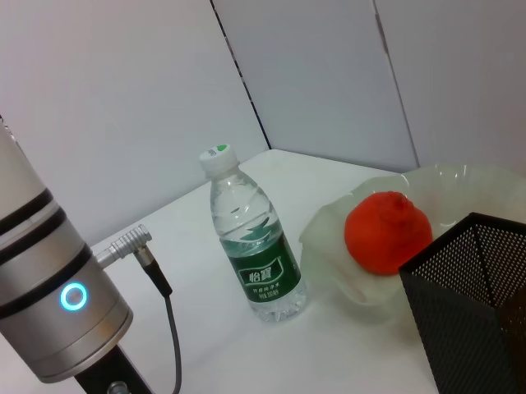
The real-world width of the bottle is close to 6 cm.
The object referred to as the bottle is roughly 18 cm long.
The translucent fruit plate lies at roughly 52 cm from the camera.
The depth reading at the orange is 47 cm.
